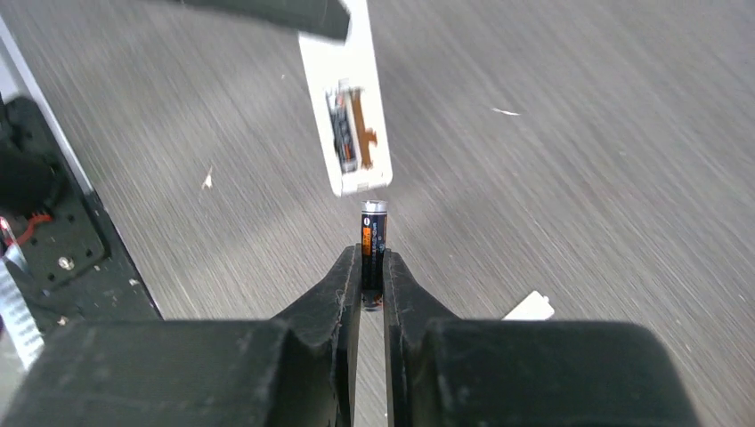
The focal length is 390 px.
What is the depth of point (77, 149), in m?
0.39
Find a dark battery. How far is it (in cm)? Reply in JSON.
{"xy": [373, 206], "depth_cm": 14.4}
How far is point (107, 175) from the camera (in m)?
0.38
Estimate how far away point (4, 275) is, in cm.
36.5
